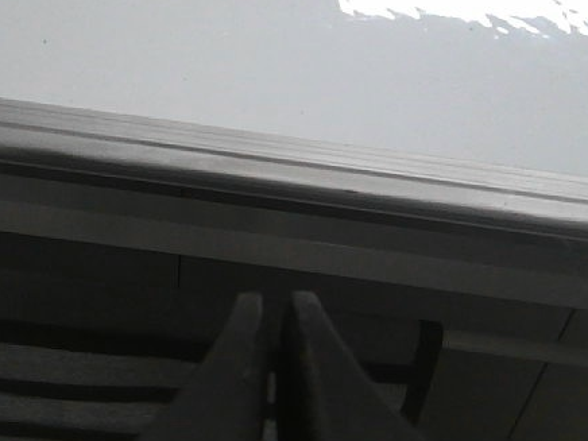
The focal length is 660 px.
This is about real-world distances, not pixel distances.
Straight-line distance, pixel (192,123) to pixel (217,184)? 0.025 m
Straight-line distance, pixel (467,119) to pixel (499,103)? 0.014 m
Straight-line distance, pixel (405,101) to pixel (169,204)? 0.096 m
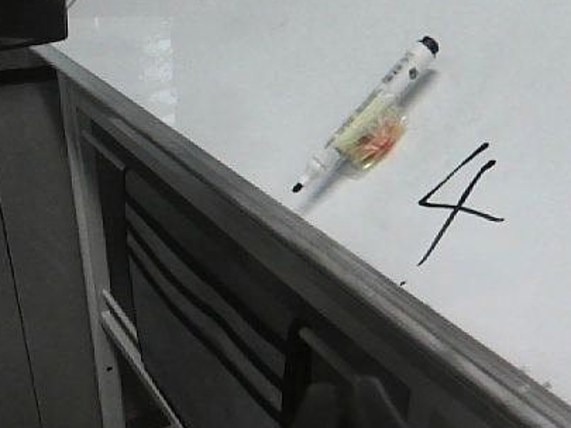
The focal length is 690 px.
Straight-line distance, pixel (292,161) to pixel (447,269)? 0.168 m
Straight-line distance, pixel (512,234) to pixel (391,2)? 0.242 m
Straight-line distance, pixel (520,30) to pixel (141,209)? 0.518 m
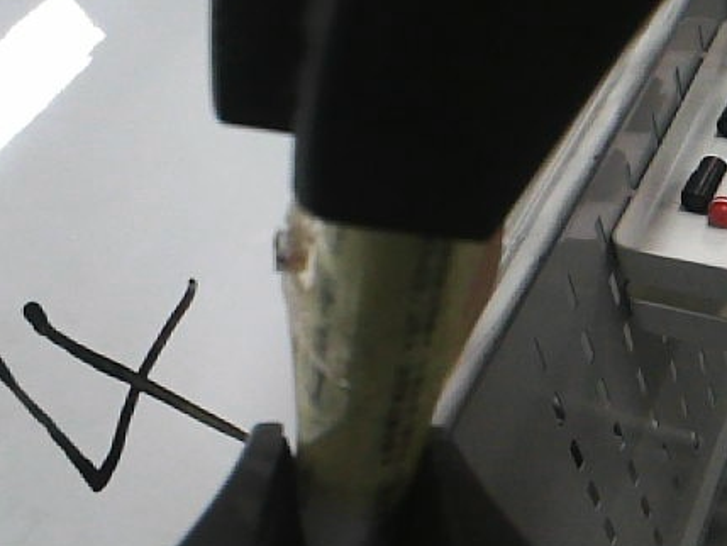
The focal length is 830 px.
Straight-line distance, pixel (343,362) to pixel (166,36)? 0.193 m
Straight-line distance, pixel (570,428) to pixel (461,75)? 0.413 m
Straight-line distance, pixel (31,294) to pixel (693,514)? 0.562 m
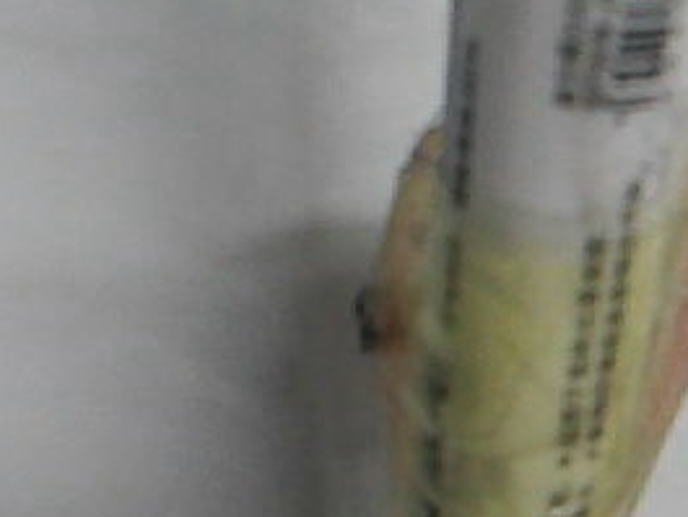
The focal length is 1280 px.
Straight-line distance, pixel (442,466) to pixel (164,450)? 0.049 m
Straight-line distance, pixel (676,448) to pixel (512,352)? 0.071 m
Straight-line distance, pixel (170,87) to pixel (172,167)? 0.008 m
